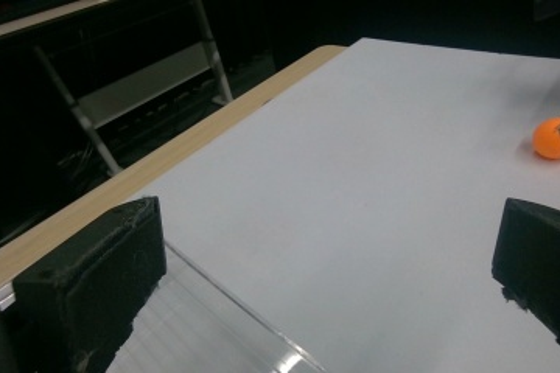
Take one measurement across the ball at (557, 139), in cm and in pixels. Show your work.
Actual span ≈ 4.1 cm
Endpoints: (557, 117), (557, 159)
Span in the image = 159 − 117 = 42 px
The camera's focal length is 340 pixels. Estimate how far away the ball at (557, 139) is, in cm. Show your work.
Depth = focal length × actual span ÷ span in the image = 340 × 4.1 ÷ 42 = 33.2 cm
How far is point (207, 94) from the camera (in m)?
2.165
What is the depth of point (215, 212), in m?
0.365
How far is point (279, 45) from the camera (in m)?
1.656
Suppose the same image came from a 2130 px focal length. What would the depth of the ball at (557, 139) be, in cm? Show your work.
Depth = focal length × actual span ÷ span in the image = 2130 × 4.1 ÷ 42 = 207.9 cm
